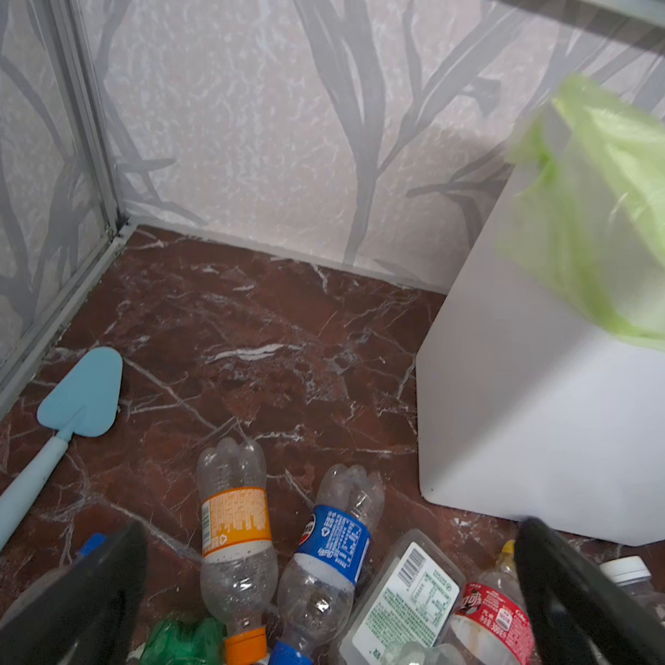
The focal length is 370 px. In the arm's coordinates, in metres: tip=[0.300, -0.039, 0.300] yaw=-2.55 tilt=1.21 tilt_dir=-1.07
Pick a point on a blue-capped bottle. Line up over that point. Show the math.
Blue-capped bottle: at (317, 587)
Spot straight below the gripper: (252, 644)
Gap right in the image ~ 0.046 m
Gap up in the image ~ 0.033 m
Image right, in the arm's axes = (cos(yaw), sin(yaw)) = (cos(-2.55), sin(-2.55)) = (-0.830, -0.558)
Image up, in the arm's axes = (-sin(yaw), cos(yaw)) = (0.558, -0.830)
Move = gap right * image right + gap up * image up = 0.046 * (-0.830, -0.558) + 0.033 * (0.558, -0.830) = (-0.020, -0.053) m
Target = tip + move = (0.300, -0.039) + (-0.020, -0.053) = (0.280, -0.092) m
Distance to move = sqrt((-0.020)**2 + (-0.053)**2) = 0.057 m
Already lined up (within 0.02 m)? 0.057 >= 0.02, so no
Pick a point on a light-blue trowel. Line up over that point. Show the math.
Light-blue trowel: at (76, 409)
Spot straight below the gripper: (252, 644)
Gap right in the image ~ -0.198 m
Gap up in the image ~ 0.179 m
Image right, in the arm's axes = (cos(yaw), sin(yaw)) = (cos(-2.55), sin(-2.55)) = (-0.830, -0.558)
Image up, in the arm's axes = (-sin(yaw), cos(yaw)) = (0.558, -0.830)
Move = gap right * image right + gap up * image up = -0.198 * (-0.830, -0.558) + 0.179 * (0.558, -0.830) = (0.264, -0.038) m
Target = tip + move = (0.300, -0.039) + (0.264, -0.038) = (0.564, -0.077) m
Distance to move = sqrt(0.264**2 + (-0.038)**2) = 0.267 m
Already lined up (within 0.02 m)? 0.267 >= 0.02, so no
